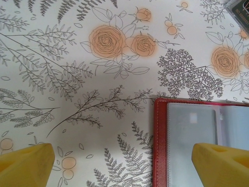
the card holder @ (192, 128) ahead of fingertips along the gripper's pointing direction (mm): 56
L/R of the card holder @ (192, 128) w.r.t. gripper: right
